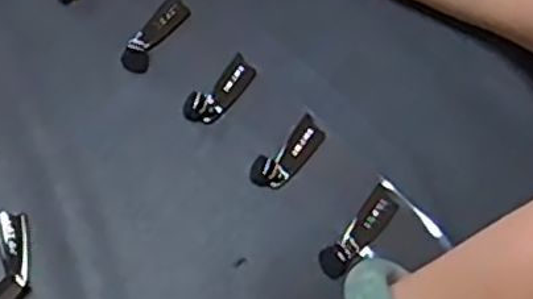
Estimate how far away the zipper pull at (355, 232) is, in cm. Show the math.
Edges: (394, 192), (324, 274)
True span: about 4.4 cm
Apparent span = sqrt((394 - 324)^2 + (274 - 192)^2) = 108 px
Focal length: about 770 px
Distance from the camera = focal length * true span / apparent span = 770 * 4.4 / 108 = 31.4 cm
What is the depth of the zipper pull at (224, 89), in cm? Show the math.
Edges: (188, 120), (251, 65)
True span: about 3.7 cm
Apparent span = sqrt((251 - 188)^2 + (120 - 65)^2) = 84 px
Distance from the camera = focal length * true span / apparent span = 770 * 3.7 / 84 = 33.9 cm
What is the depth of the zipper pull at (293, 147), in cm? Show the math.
Edges: (255, 184), (317, 125)
True span: about 3.7 cm
Apparent span = sqrt((317 - 255)^2 + (184 - 125)^2) = 86 px
Distance from the camera = focal length * true span / apparent span = 770 * 3.7 / 86 = 33.1 cm
